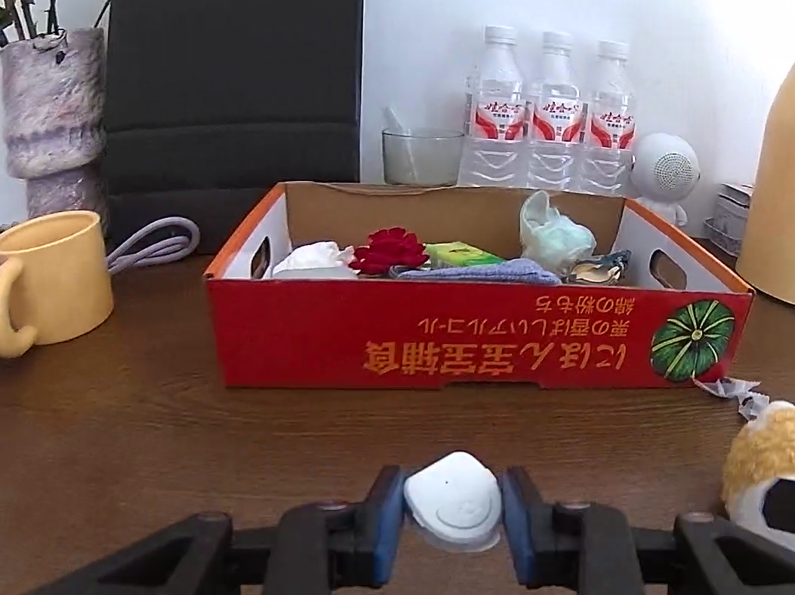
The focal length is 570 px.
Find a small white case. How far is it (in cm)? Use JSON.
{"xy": [454, 504], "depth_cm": 13.1}
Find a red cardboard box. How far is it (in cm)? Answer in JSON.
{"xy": [480, 354], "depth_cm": 32.5}
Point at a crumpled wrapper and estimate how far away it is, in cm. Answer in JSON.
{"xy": [737, 395], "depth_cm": 34.2}
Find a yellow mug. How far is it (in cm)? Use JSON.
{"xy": [51, 283], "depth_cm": 32.9}
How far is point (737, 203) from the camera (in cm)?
62.1
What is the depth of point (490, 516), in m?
0.129
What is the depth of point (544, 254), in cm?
46.4
